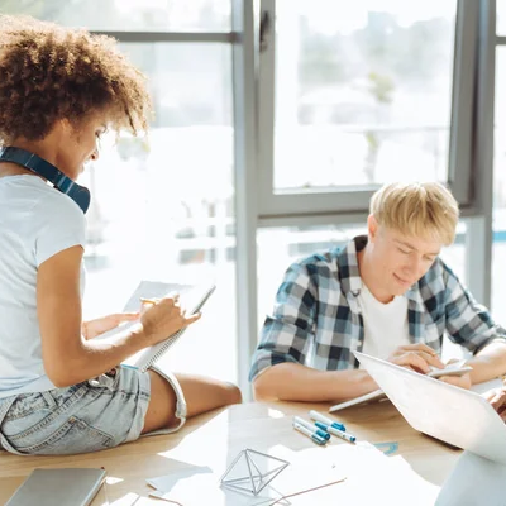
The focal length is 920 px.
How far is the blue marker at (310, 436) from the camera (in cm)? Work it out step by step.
Edges: (294, 425), (325, 445)
Actual span across the line of sight ≈ 7.2 cm
Apparent span = √((325 - 294)² + (445 - 425)²) = 37 px
Depth = focal length · actual span / apparent span = 920 · 7.2 / 37 = 179.0 cm
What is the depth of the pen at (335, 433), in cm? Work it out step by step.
Edges: (315, 423), (356, 440)
Actual span across the line of sight ≈ 8.6 cm
Apparent span = √((356 - 315)² + (440 - 423)²) = 44 px
Depth = focal length · actual span / apparent span = 920 · 8.6 / 44 = 179.8 cm
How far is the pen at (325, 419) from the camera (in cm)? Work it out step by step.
Edges: (308, 413), (345, 430)
Actual span across the line of sight ≈ 8.2 cm
Apparent span = √((345 - 308)² + (430 - 413)²) = 41 px
Depth = focal length · actual span / apparent span = 920 · 8.2 / 41 = 184.0 cm
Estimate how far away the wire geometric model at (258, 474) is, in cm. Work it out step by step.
Edges: (220, 484), (289, 462)
Actual span across the line of sight ≈ 12.6 cm
Apparent span = √((289 - 220)² + (484 - 462)²) = 72 px
Depth = focal length · actual span / apparent span = 920 · 12.6 / 72 = 161.0 cm
